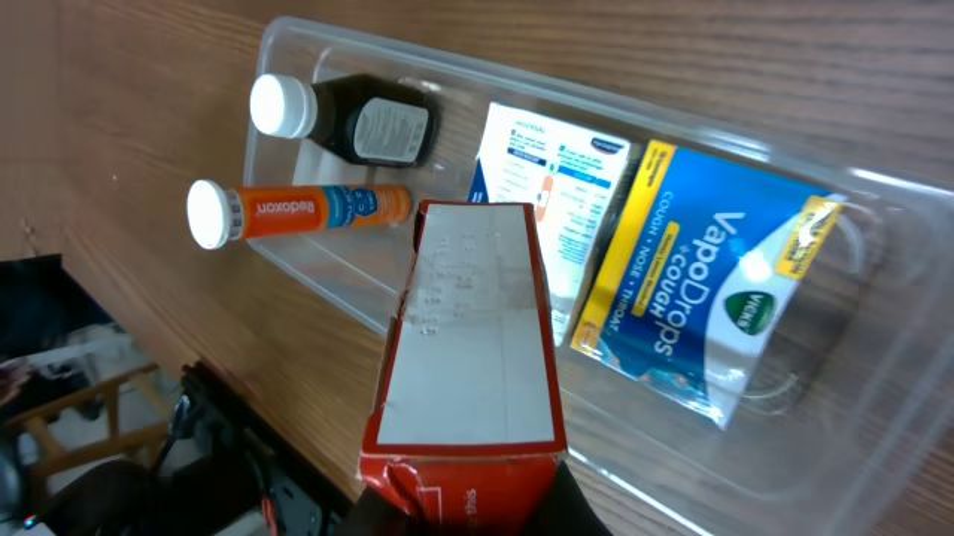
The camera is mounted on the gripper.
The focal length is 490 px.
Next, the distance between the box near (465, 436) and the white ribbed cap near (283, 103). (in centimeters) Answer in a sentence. The white ribbed cap near (283, 103) lies at a distance from the box near (465, 436) of about 21.3 centimeters.
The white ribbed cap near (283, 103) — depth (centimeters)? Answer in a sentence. The white ribbed cap near (283, 103) lies at roughly 23.2 centimeters from the camera.
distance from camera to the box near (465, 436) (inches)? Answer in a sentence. Measured from the camera, the box near (465, 436) is 2.7 inches away.
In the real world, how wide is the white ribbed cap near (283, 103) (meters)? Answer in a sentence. A grasp on the white ribbed cap near (283, 103) requires a jaw opening of about 0.033 meters.
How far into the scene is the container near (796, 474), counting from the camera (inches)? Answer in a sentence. Measured from the camera, the container near (796, 474) is 9.2 inches away.
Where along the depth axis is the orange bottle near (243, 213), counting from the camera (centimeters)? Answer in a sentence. The orange bottle near (243, 213) appears at a camera distance of 24.2 centimeters.
